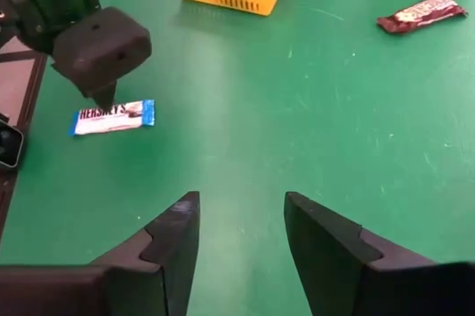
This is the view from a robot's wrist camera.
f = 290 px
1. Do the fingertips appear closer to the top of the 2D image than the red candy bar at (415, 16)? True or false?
False.
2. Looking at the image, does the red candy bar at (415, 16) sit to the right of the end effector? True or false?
True.
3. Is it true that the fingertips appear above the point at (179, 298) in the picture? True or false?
True.
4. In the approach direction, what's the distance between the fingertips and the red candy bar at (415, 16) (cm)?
26.2 centimeters.
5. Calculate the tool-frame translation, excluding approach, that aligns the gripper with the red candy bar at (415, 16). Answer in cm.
Right 20.9 centimeters / up 9.5 centimeters.
